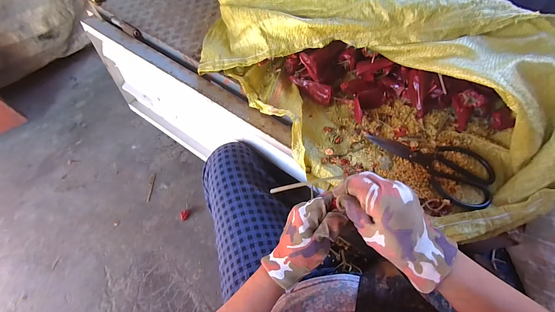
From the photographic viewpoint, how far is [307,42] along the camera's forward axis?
0.426 metres

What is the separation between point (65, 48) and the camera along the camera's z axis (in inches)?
54.83

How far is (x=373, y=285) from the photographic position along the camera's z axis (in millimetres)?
334

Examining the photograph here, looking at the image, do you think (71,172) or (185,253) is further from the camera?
(71,172)

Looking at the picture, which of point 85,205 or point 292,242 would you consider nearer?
point 292,242

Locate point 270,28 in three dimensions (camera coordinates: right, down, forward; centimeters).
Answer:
(-1.2, -21.4, 42.6)

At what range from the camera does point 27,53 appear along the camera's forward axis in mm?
1264

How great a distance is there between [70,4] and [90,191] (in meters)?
0.922

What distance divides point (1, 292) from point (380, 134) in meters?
1.365

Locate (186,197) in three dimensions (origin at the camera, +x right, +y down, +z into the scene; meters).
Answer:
(-0.354, 0.161, 0.996)

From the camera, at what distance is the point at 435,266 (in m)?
0.245

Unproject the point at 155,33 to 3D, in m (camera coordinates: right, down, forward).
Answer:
(-0.280, -0.284, 0.589)

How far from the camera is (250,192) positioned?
45.9cm

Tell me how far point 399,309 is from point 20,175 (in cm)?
168.8

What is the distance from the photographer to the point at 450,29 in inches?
14.41

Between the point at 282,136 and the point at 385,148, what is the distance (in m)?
0.172

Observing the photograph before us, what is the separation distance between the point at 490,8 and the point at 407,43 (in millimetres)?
118

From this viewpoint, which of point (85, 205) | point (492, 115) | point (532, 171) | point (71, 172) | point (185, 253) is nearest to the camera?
point (532, 171)

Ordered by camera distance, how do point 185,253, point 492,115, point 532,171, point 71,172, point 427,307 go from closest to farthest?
point 427,307, point 532,171, point 492,115, point 185,253, point 71,172

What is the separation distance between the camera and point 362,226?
27.2 cm

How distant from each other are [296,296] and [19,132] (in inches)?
68.92

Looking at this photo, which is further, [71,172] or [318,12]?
[71,172]

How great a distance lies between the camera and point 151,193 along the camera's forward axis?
1025 mm
